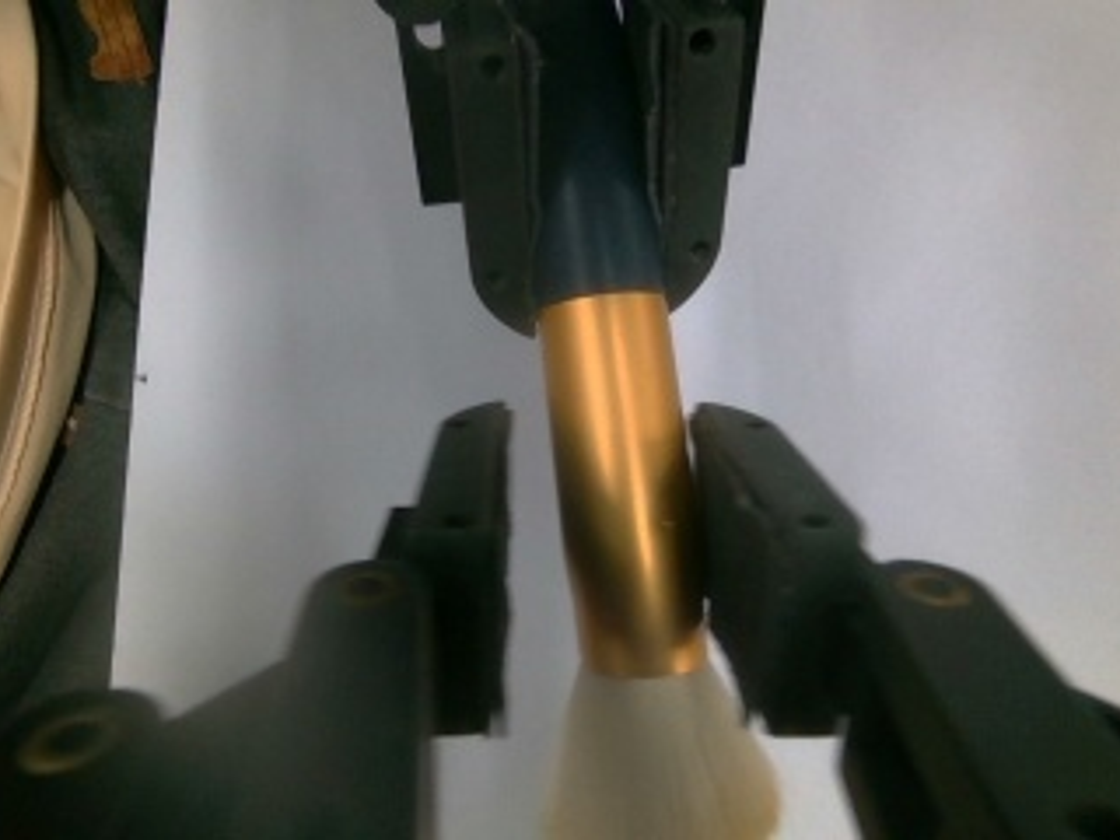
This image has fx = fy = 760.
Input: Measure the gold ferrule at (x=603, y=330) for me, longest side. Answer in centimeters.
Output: 4.6cm.
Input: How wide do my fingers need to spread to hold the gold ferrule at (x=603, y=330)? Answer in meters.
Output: Around 0.014m, I'd say.
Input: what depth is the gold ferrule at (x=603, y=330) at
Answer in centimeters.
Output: The camera is 9.2cm from the gold ferrule at (x=603, y=330).
